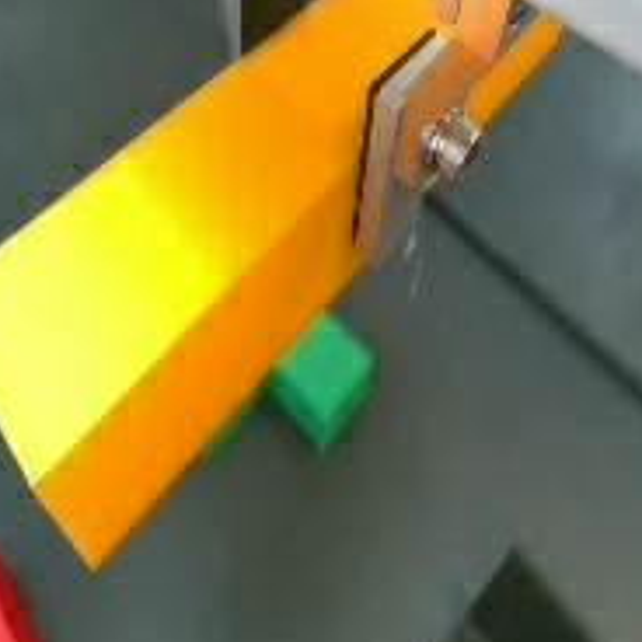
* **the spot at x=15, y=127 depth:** 34.2 centimetres
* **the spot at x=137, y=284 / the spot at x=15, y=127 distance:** 29.6 centimetres
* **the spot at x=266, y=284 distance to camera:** 12.6 centimetres
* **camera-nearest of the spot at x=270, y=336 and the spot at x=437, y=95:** the spot at x=437, y=95
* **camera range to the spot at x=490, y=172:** 42.7 centimetres
